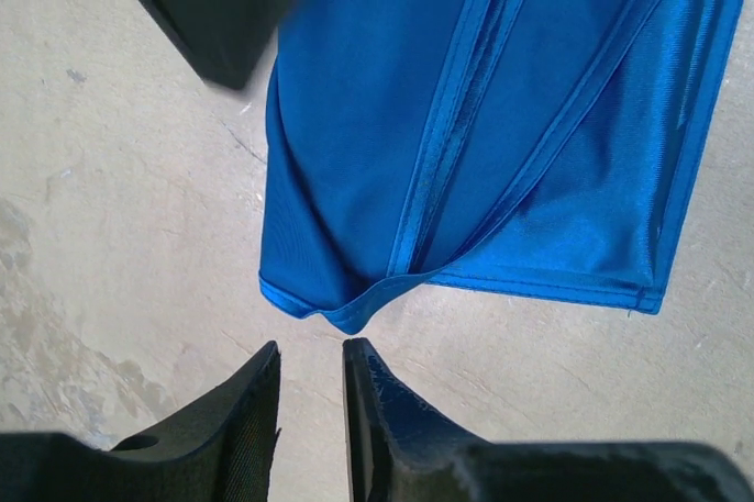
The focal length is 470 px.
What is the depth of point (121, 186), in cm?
24.6
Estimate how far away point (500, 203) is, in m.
0.187
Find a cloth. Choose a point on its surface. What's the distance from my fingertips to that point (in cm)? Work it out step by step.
Where the fingertips would meet: pixel (318, 348), depth ≈ 14.8 cm
Cloth: pixel (486, 125), depth ≈ 17.8 cm
Forward = object depth - fingertip depth = 17.8 - 14.8 = 3.0 cm
Right of the fingertips ≈ 6.2 cm
Down from the fingertips ≈ -7.9 cm
Total distance = √(forward² + right² + down²) = √(3.0² + 6.2² + (-7.9)²) = 10.5 cm
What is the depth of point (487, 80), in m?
0.171
